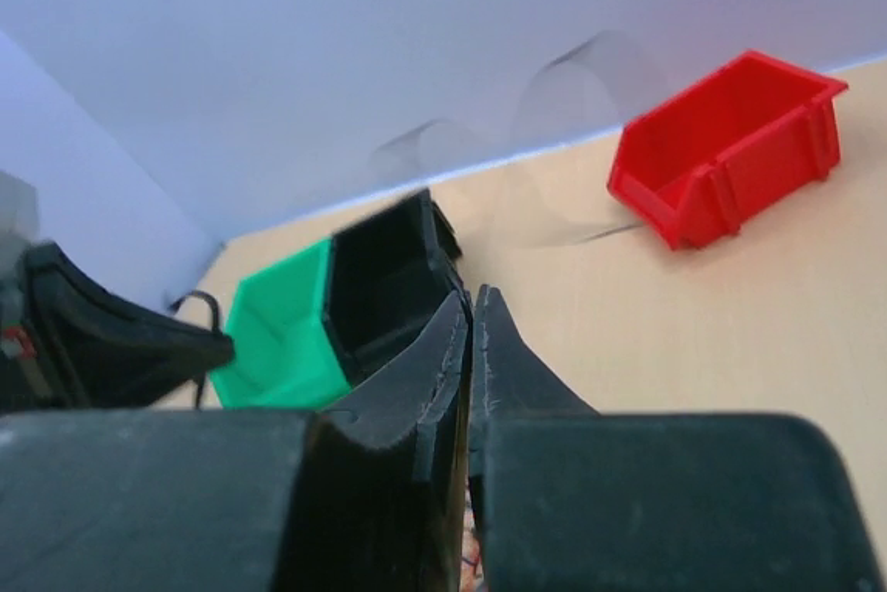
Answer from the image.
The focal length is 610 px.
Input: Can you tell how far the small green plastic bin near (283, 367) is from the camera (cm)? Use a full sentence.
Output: The estimated depth of the small green plastic bin near (283, 367) from the camera is 64.5 cm.
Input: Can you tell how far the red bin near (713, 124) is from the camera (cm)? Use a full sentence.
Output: The estimated depth of the red bin near (713, 124) from the camera is 57.4 cm.
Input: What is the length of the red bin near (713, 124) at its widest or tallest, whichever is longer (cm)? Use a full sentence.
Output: From one end to the other, the red bin near (713, 124) is roughly 19.0 cm.
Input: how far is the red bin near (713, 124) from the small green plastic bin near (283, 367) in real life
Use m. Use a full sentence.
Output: The real-world distance between the small green plastic bin near (283, 367) and the red bin near (713, 124) is approximately 0.500 m.
